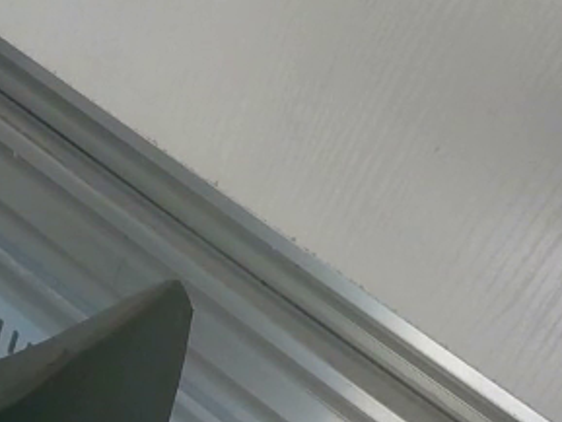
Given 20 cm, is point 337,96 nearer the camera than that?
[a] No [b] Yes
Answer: [a]
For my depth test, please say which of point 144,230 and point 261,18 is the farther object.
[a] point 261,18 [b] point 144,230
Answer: [b]
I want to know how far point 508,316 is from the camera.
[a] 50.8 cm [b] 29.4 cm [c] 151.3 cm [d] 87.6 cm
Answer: [b]
